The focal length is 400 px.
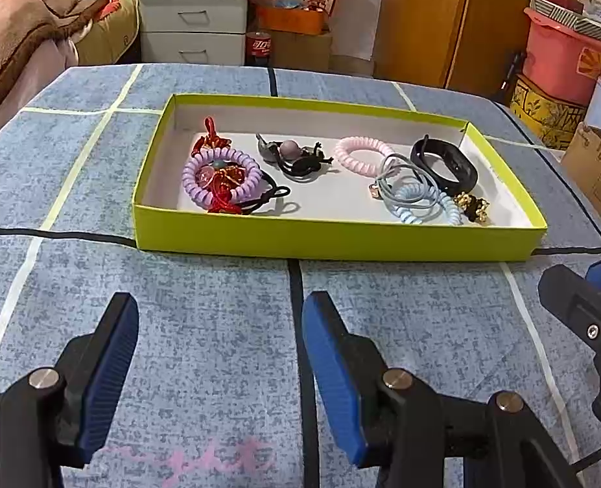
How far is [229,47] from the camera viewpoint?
127.3 centimetres

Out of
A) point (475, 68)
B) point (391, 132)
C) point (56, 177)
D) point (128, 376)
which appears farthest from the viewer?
point (475, 68)

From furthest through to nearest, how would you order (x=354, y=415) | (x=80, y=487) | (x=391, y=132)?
(x=391, y=132)
(x=80, y=487)
(x=354, y=415)

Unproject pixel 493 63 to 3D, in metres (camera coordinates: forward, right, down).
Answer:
(1.009, 0.604, -0.506)

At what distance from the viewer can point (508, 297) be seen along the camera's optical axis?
24.0cm

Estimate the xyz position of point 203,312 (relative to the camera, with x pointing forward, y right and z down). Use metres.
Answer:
(0.198, -0.048, 0.036)

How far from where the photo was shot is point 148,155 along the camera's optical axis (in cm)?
23.2

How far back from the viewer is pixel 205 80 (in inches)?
15.39

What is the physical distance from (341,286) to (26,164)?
0.820ft

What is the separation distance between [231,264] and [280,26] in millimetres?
1498

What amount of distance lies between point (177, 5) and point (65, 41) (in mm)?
508

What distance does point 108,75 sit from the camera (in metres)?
0.38

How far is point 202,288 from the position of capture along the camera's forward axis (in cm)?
20.8

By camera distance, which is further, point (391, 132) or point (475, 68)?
point (475, 68)

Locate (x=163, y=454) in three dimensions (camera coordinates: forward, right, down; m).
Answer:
(0.142, -0.052, 0.089)

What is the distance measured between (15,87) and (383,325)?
0.69m

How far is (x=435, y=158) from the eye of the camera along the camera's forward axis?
34.3cm

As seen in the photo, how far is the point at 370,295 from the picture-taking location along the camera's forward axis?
223 millimetres

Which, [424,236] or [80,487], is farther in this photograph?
[424,236]

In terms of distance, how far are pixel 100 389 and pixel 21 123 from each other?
33.5cm

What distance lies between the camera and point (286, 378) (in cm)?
18.0

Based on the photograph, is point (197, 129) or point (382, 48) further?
point (382, 48)

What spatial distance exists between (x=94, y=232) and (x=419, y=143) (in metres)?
0.26
